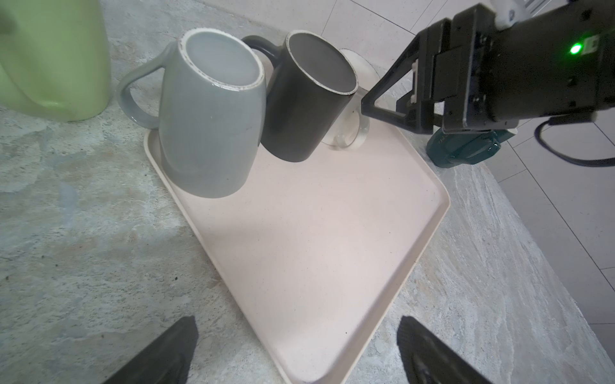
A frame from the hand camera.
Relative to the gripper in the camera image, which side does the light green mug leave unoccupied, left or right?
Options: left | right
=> right
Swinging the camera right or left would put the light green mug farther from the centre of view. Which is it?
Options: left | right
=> right
